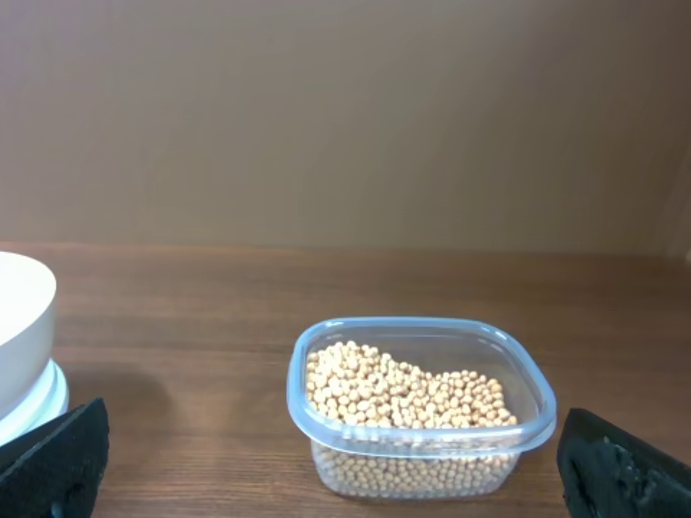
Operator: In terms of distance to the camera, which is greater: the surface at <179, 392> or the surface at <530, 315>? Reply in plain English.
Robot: That would be the surface at <530, 315>.
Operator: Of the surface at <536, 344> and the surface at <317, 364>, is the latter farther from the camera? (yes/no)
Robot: No.
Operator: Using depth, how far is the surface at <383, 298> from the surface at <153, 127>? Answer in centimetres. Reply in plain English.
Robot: They're about 34.5 cm apart.
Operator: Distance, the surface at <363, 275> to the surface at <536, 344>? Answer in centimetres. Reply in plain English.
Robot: Somewhere around 20.9 cm.
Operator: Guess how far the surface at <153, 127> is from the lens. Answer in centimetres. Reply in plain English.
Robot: Maybe 55.9 cm.
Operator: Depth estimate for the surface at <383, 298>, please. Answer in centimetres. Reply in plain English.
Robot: That's 52.2 cm.
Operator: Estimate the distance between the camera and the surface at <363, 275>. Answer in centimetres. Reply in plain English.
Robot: Its depth is about 57.0 cm.
